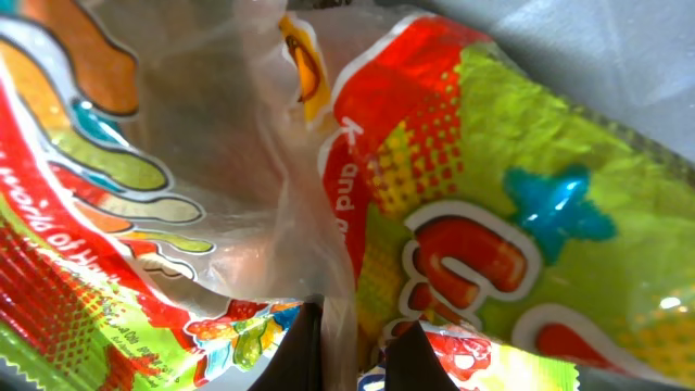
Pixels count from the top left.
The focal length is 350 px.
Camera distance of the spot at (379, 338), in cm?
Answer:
That's 7.4 cm.
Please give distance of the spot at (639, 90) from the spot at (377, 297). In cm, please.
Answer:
Around 9.6 cm, point to point.
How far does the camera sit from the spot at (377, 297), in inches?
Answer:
I'd estimate 2.9 in.
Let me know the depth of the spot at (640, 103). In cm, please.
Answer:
10.2 cm from the camera.
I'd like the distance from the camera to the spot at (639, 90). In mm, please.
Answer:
I'd estimate 100 mm.
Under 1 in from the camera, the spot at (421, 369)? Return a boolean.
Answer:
false
